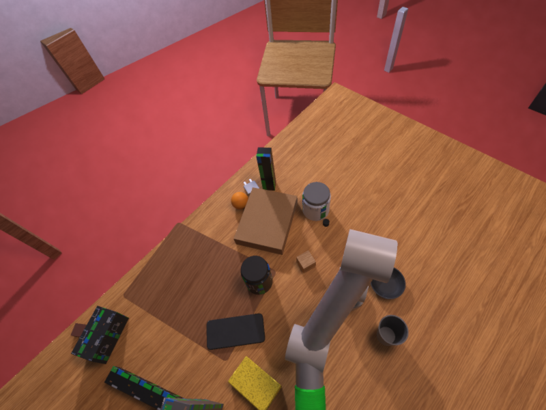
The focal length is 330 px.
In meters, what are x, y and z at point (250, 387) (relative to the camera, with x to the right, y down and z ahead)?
(-0.054, 0.448, 0.813)

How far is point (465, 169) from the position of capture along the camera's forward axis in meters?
1.122

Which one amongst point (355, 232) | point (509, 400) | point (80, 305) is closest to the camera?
point (355, 232)

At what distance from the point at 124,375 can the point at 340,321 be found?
604mm

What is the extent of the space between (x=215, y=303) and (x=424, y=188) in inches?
30.06

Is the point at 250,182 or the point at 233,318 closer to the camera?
the point at 233,318

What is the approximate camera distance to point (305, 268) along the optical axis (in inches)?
37.56

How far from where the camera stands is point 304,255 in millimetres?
971

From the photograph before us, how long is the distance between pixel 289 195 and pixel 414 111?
1690 mm

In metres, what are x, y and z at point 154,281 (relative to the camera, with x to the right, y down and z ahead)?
(-0.362, 0.235, 1.013)

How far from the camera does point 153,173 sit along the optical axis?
225.1 cm

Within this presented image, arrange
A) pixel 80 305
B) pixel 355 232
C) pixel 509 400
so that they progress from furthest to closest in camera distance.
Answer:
pixel 80 305 > pixel 509 400 > pixel 355 232

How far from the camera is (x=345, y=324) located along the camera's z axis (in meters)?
0.903

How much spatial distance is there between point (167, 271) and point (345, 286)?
64.9cm

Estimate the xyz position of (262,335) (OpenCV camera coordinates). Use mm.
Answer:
(-29, 353, 899)

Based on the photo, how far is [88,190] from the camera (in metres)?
2.224

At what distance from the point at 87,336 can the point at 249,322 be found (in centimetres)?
42.8

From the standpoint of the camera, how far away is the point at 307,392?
633mm

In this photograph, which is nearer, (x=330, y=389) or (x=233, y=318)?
(x=330, y=389)

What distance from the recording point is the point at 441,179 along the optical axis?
3.644 ft

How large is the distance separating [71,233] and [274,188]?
5.189ft

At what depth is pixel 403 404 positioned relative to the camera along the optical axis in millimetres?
799

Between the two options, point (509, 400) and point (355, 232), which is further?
point (509, 400)
